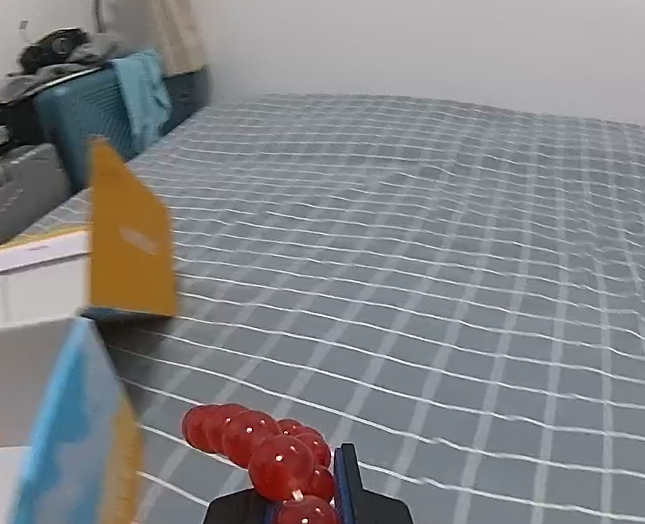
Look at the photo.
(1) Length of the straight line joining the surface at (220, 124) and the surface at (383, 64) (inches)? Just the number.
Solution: 16.7
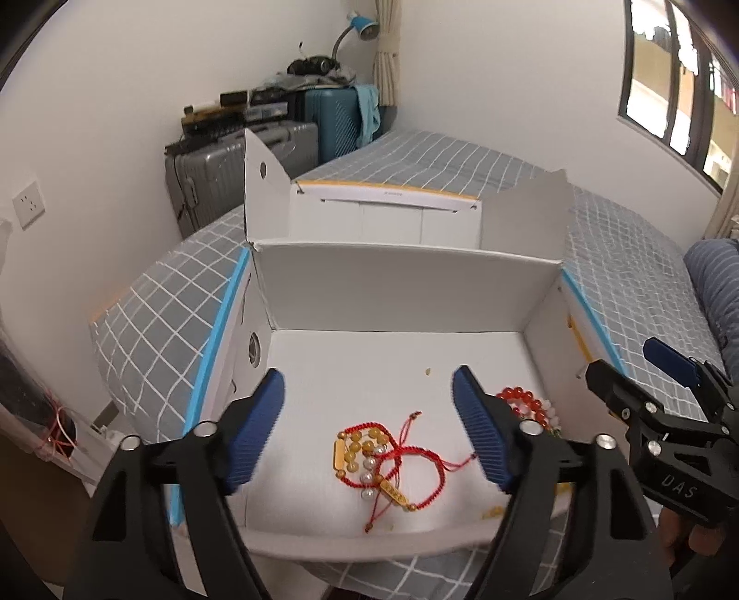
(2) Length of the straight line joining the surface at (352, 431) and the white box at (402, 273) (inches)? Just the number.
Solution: 6.2
